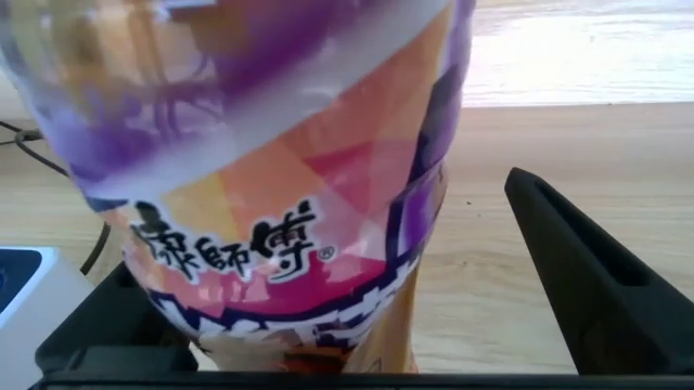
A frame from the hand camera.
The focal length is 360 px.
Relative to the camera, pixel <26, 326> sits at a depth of 13.7 cm.
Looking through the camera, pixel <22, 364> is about 13.6 cm away.
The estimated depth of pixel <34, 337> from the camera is 14.0 cm.
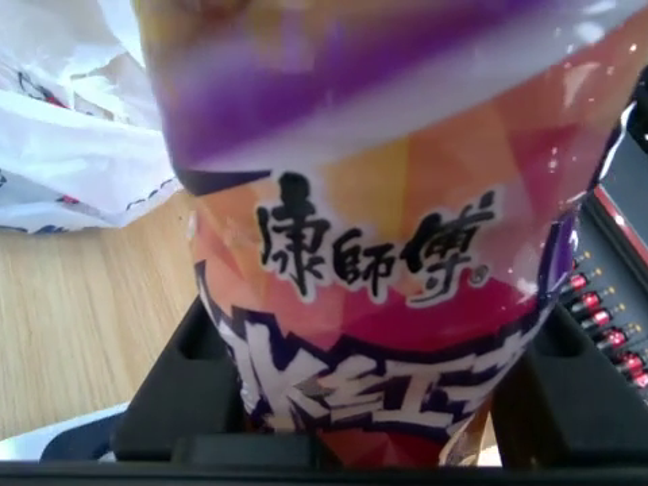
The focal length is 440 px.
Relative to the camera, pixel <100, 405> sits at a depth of 20.7 cm.
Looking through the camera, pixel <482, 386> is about 7.1 cm away.
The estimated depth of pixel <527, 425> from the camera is 7.7 cm.
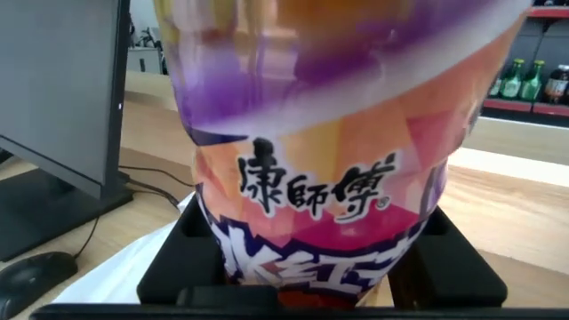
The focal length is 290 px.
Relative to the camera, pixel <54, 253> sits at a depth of 31.8 cm.
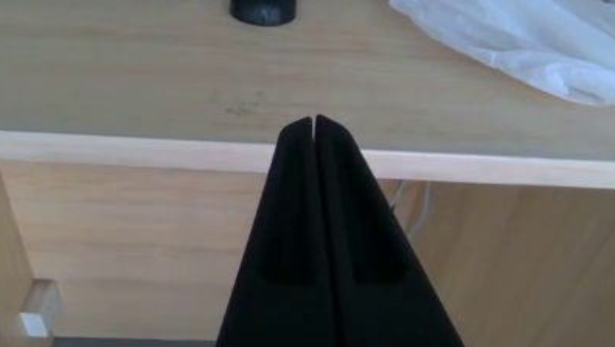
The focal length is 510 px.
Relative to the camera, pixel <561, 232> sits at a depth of 52.0 cm.
